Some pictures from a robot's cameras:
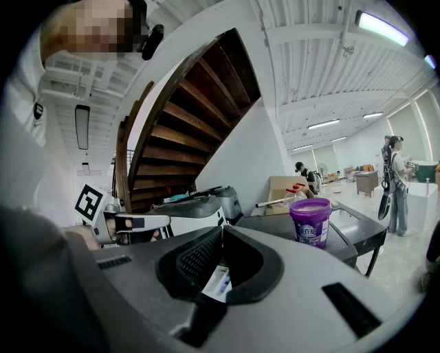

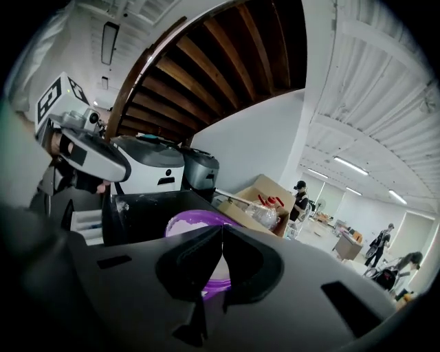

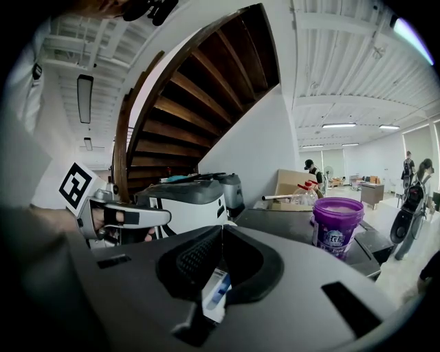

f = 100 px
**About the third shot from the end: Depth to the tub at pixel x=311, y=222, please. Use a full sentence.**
The tub at pixel x=311, y=222 appears at a camera distance of 0.27 m.

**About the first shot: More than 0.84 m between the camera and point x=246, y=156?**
yes

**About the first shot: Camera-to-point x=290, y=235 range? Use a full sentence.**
Relative to the camera, point x=290, y=235 sits at a depth of 0.41 m.

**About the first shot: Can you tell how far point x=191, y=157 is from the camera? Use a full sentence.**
The estimated depth of point x=191, y=157 from the camera is 1.71 m.

